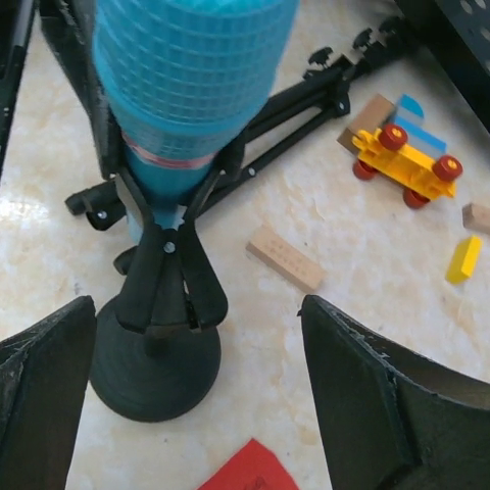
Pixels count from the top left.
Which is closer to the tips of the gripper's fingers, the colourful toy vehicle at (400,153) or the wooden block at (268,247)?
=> The wooden block
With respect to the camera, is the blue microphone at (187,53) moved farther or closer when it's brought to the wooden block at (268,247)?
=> Farther
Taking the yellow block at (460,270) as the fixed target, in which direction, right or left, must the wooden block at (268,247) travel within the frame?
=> Right
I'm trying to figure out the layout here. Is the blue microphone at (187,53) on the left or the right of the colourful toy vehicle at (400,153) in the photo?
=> Left
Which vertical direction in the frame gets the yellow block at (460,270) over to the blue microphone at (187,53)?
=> Up
